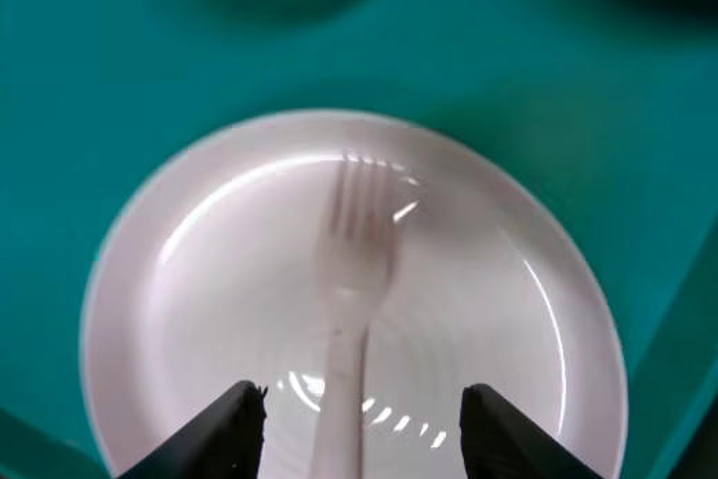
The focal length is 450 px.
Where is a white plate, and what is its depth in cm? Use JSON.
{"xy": [203, 319], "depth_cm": 17.1}
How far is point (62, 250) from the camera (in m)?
0.189
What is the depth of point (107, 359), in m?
0.171
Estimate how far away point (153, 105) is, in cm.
17.1
